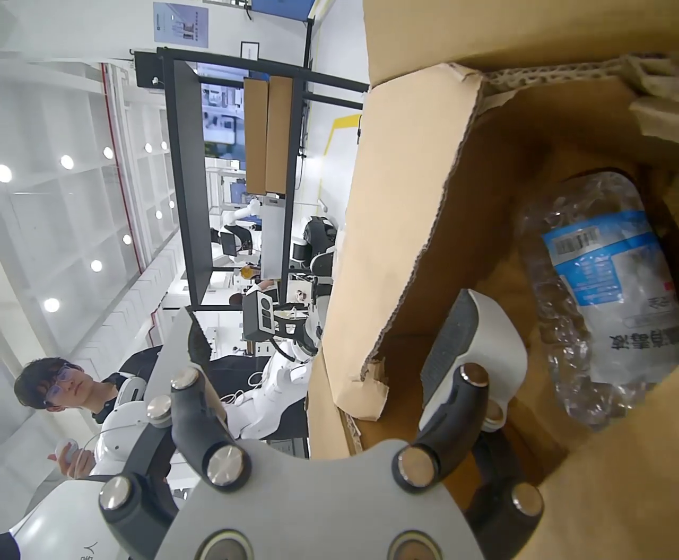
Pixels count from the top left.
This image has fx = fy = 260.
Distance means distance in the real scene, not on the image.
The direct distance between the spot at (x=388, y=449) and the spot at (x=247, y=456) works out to 1.3 in.
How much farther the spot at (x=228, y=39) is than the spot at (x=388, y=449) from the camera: 98.3 in.
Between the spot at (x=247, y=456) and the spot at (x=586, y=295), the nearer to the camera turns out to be the spot at (x=247, y=456).
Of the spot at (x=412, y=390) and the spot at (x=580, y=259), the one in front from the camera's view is the spot at (x=580, y=259).
